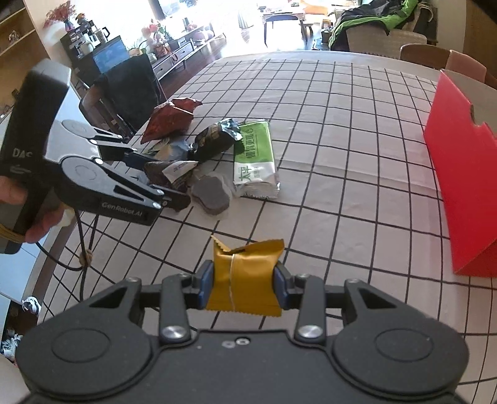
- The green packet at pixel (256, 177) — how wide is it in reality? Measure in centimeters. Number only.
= 4.5
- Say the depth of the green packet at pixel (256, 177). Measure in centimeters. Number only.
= 23.3
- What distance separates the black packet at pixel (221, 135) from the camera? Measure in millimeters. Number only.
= 261
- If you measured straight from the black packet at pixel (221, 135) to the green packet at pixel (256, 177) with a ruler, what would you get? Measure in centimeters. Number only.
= 7.3
